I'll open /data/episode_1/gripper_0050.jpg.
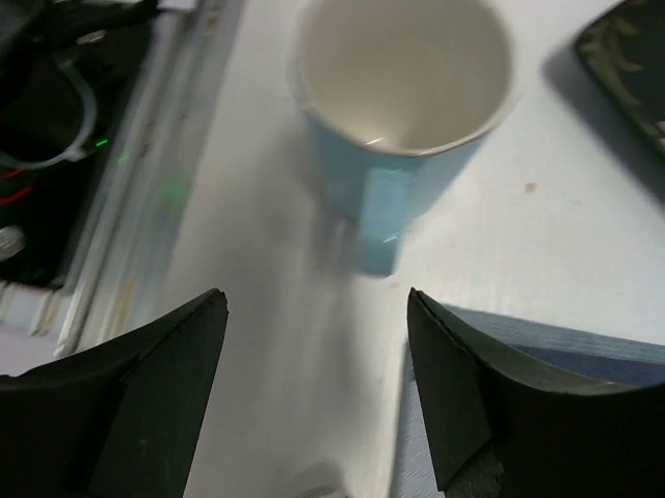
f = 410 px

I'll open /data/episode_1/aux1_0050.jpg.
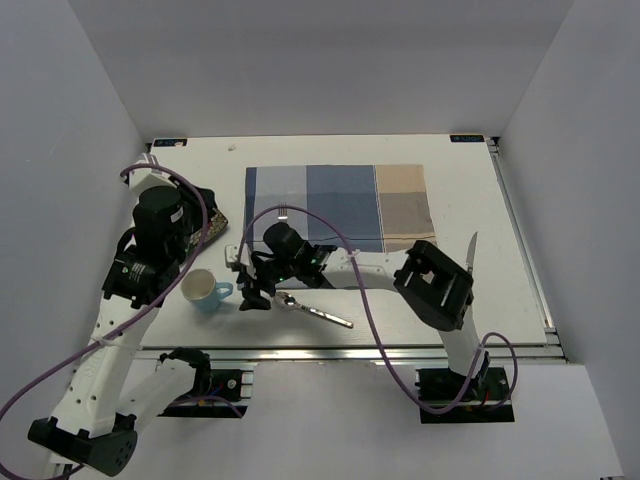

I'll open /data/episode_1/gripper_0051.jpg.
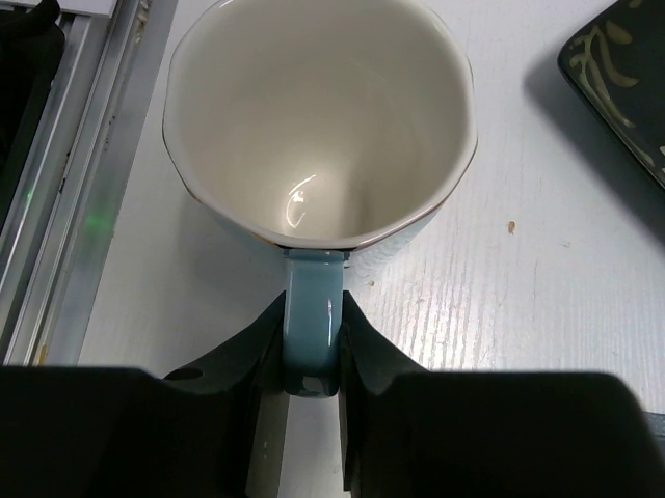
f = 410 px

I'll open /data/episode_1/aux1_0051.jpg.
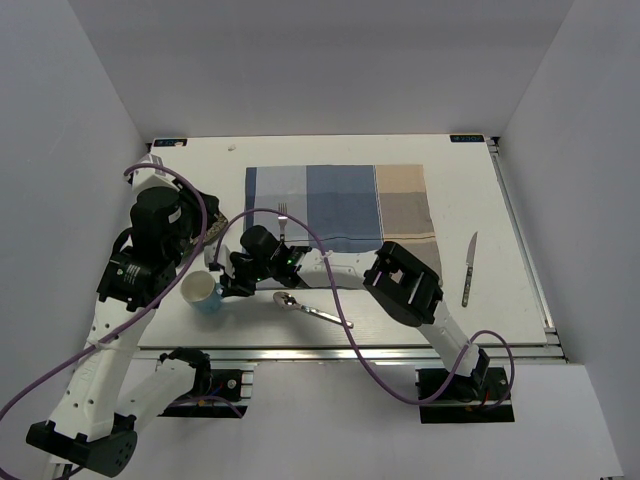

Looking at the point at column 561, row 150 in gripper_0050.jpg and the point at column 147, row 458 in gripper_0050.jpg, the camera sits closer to the point at column 147, row 458 in gripper_0050.jpg.
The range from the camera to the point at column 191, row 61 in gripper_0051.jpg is 10.9cm.
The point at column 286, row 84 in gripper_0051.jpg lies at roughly 13.7cm from the camera.
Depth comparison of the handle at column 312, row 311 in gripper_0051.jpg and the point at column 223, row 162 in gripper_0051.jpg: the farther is the point at column 223, row 162 in gripper_0051.jpg.
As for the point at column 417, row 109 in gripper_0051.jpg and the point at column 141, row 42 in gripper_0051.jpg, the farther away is the point at column 141, row 42 in gripper_0051.jpg.
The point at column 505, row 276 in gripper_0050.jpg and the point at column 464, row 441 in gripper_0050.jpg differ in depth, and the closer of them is the point at column 464, row 441 in gripper_0050.jpg.
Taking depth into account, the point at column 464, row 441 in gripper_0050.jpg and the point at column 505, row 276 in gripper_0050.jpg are 16.8cm apart.
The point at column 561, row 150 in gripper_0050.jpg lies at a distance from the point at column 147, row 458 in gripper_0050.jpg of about 27.3cm.
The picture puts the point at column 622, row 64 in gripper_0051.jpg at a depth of 21.9cm.
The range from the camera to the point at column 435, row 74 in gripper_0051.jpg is 11.6cm.
